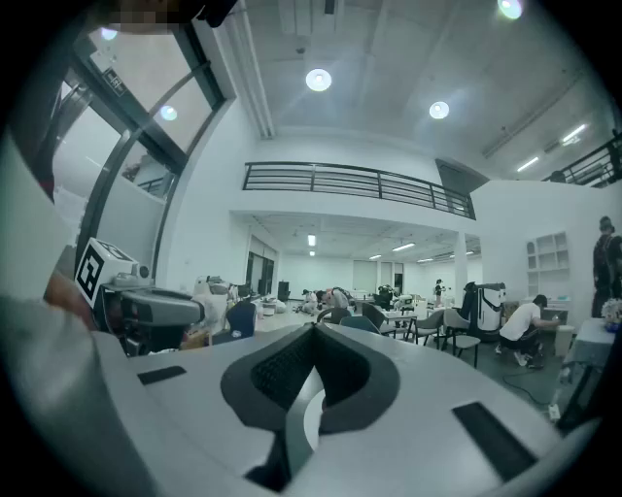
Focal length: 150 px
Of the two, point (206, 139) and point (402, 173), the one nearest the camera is point (206, 139).
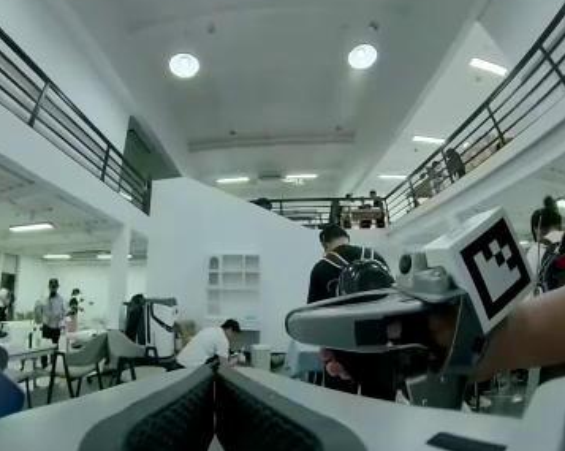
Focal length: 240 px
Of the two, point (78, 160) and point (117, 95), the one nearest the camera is point (78, 160).
